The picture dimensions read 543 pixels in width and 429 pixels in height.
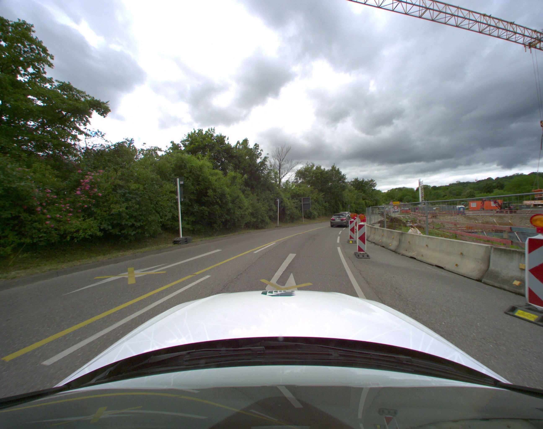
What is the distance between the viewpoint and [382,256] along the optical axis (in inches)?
287

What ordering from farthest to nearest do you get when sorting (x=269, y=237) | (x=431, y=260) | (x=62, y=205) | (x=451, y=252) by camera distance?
(x=269, y=237), (x=62, y=205), (x=431, y=260), (x=451, y=252)

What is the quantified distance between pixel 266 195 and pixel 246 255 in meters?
13.9

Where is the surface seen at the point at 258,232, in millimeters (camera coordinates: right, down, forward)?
(-1324, 1495, 15958)

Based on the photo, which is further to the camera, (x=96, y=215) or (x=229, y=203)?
(x=229, y=203)

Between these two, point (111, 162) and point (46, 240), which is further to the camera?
point (111, 162)

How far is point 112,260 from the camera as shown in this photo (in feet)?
20.2

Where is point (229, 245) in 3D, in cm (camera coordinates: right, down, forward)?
(-214, 150, 945)

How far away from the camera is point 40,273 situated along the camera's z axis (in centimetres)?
476

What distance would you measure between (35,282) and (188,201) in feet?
24.7

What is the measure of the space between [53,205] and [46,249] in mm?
1452

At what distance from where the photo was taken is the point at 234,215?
14.3 meters

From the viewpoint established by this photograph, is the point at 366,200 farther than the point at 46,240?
Yes

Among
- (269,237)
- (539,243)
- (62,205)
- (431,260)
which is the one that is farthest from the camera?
(269,237)

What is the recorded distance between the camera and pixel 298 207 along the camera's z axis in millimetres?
29429

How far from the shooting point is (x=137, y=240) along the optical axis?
9332 millimetres

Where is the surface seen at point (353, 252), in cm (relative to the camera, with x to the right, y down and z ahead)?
(299, 147, 781)

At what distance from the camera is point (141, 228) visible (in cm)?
883

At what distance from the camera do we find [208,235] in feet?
43.1

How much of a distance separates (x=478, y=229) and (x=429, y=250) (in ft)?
132

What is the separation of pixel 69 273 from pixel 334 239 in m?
11.0

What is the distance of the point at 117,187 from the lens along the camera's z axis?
785 cm

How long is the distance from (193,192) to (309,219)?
74.8 ft
